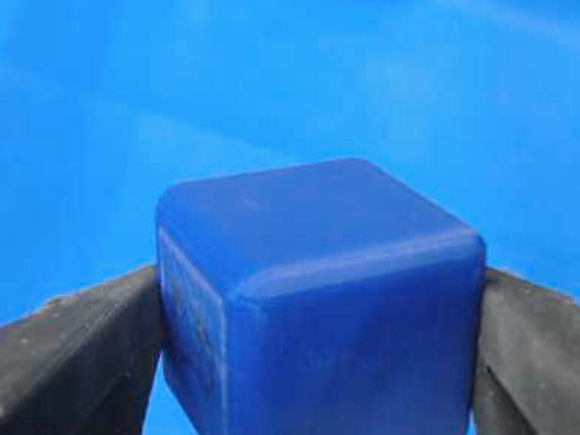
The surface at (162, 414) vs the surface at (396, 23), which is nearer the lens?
surface at (162, 414)
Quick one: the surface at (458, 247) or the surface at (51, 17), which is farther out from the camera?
surface at (51, 17)
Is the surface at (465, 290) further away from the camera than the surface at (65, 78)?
no
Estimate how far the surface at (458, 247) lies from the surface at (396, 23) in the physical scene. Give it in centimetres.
55
